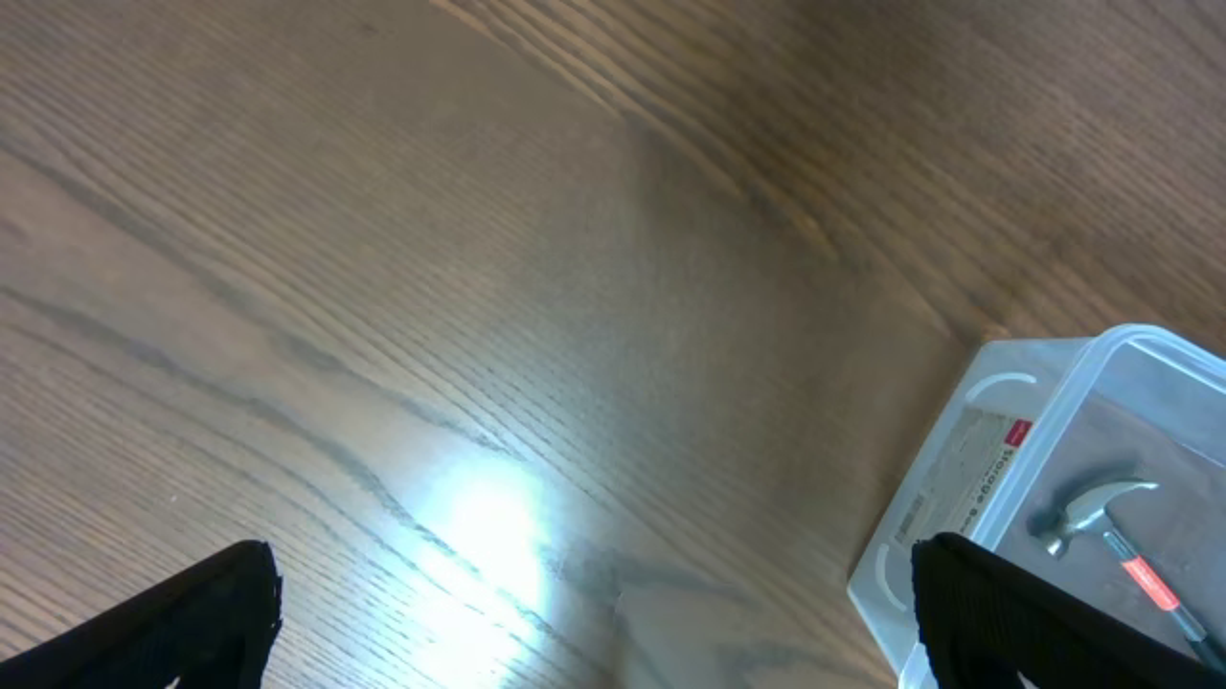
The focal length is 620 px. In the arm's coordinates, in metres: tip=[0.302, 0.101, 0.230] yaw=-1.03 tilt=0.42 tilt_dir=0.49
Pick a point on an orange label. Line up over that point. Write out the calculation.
Orange label: pixel (1146, 580)
Going straight down, the gripper lands at: (605, 394)
Error right in the image ≈ 0.295 m
Error up in the image ≈ -0.100 m
Image right, in the arm's axes = (cos(yaw), sin(yaw)) = (cos(-1.03), sin(-1.03)) = (0.515, -0.857)
Image up, in the arm's axes = (-sin(yaw), cos(yaw)) = (0.857, 0.515)
Move = error right × image right + error up × image up = 0.295 × (0.515, -0.857) + (-0.100) × (0.857, 0.515) = (0.066, -0.304) m
Goal = tip + move = (0.302, 0.101) + (0.066, -0.304) = (0.368, -0.203) m
Distance to move = √(0.066² + (-0.304)²) = 0.311 m
Lined up to begin with (within 0.02 m)? 0.311 ≥ 0.02, so no
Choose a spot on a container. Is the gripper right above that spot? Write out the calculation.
Container: pixel (1100, 433)
Going straight down, the gripper lands at: (605, 394)
Error right in the image ≈ 0.270 m
Error up in the image ≈ -0.020 m
Image right, in the arm's axes = (cos(yaw), sin(yaw)) = (cos(-1.03), sin(-1.03)) = (0.515, -0.857)
Image up, in the arm's axes = (-sin(yaw), cos(yaw)) = (0.857, 0.515)
Move = error right × image right + error up × image up = 0.270 × (0.515, -0.857) + (-0.020) × (0.857, 0.515) = (0.122, -0.242) m
Goal = tip + move = (0.302, 0.101) + (0.122, -0.242) = (0.424, -0.141) m
Distance to move = √(0.122² + (-0.242)²) = 0.271 m
Lined up (within 0.02 m)? 0.271 ≥ 0.02, so no
